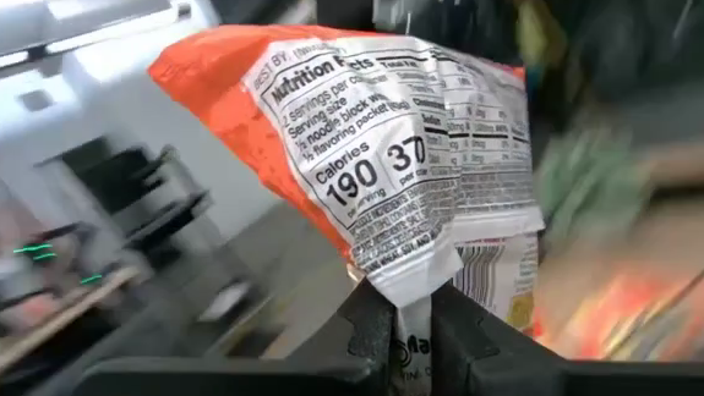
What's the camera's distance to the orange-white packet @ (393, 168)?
approximately 0.3 ft
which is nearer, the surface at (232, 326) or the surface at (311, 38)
the surface at (311, 38)
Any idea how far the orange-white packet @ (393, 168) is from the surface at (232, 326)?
approximately 10.3 ft
